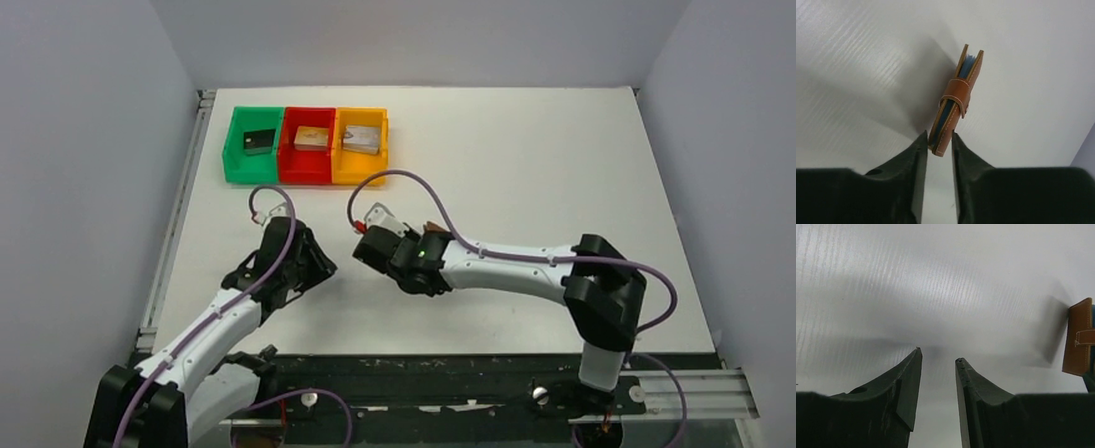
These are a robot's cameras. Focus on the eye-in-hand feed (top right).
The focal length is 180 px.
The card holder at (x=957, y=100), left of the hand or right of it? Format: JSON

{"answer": "right"}

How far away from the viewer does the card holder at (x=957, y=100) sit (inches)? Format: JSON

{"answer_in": 6.5}

